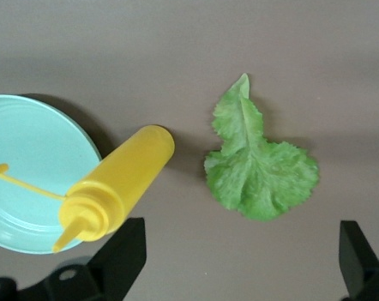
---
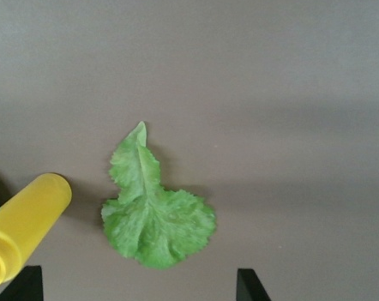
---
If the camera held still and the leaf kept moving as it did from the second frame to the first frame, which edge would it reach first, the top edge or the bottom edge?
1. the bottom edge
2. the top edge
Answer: 2
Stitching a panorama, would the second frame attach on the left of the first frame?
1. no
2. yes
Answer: 1
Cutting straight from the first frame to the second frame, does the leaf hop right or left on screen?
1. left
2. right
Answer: 1
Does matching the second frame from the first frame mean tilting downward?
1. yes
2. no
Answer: 2
